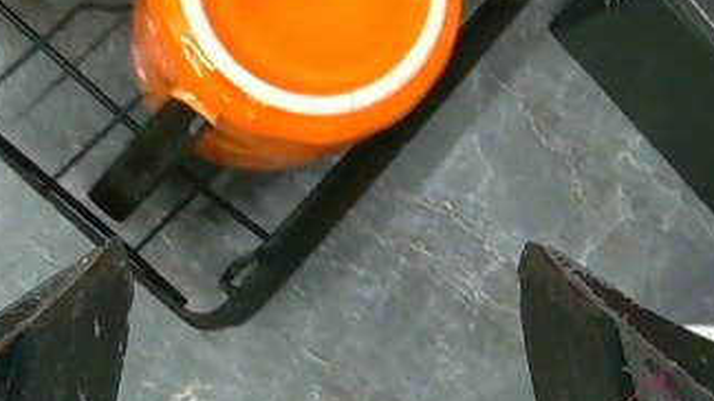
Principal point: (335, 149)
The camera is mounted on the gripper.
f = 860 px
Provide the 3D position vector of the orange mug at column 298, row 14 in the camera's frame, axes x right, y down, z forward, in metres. (-0.009, -0.034, 0.218)
